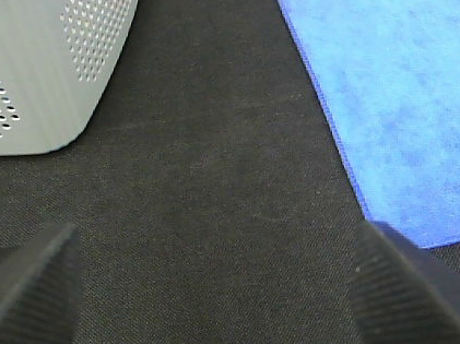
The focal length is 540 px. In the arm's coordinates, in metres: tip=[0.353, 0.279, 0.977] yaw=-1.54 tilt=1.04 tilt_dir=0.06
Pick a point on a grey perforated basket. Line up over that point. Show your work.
Grey perforated basket: at (32, 45)
Spot straight below the gripper: below the picture
Gap right in the picture ≈ -0.130 m
Gap up in the picture ≈ 0.223 m
Picture right, in the arm's axes = (cos(yaw), sin(yaw)) = (cos(-1.54), sin(-1.54)) = (0.031, -1.000)
Picture up, in the arm's axes = (-sin(yaw), cos(yaw)) = (1.000, 0.031)
Move = gap right × picture right + gap up × picture up = -0.130 × (0.031, -1.000) + 0.223 × (1.000, 0.031) = (0.219, 0.137) m
Target = tip + move = (0.353, 0.279) + (0.219, 0.137) = (0.572, 0.416) m
Distance to move = √(0.219² + 0.137²) = 0.258 m
Lined up already (within 0.02 m)? 0.258 ≥ 0.02, so no
